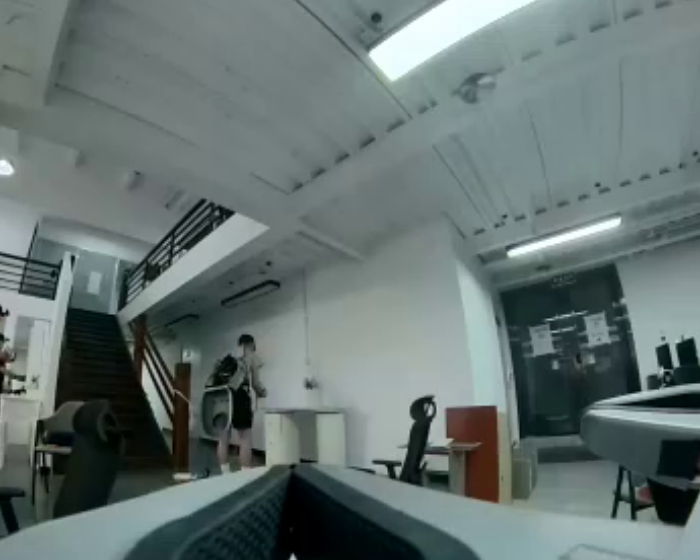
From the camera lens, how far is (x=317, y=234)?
9.483 feet

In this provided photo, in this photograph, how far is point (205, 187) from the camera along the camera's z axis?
2009 millimetres

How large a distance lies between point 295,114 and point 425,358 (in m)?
2.29

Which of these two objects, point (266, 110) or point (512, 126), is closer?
point (266, 110)

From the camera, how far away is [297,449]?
122.11 inches

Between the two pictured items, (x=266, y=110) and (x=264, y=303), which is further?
(x=264, y=303)

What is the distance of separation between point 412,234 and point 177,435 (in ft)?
11.26

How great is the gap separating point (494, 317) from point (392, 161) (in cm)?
272.0

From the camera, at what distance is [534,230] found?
3.16m

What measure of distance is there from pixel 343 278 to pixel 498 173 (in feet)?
6.40

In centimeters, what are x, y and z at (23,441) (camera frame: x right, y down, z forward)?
(-318.5, 157.1, 169.2)

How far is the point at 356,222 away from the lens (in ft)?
10.32

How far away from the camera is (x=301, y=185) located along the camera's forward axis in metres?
2.54

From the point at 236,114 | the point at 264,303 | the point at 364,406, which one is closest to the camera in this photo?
the point at 236,114

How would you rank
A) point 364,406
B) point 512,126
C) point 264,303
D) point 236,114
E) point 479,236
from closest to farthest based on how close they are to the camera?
point 236,114, point 512,126, point 364,406, point 479,236, point 264,303

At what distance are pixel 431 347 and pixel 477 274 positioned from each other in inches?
53.60

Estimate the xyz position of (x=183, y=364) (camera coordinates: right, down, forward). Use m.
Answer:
(-1.997, 1.011, 3.238)

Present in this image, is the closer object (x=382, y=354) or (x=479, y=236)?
(x=382, y=354)

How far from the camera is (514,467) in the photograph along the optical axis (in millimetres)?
2623

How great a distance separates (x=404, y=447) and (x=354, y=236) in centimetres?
215.8

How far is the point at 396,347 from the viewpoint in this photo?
9.919ft

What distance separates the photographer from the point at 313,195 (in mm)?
2477

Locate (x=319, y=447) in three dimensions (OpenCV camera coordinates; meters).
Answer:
(-0.255, 1.669, 2.775)
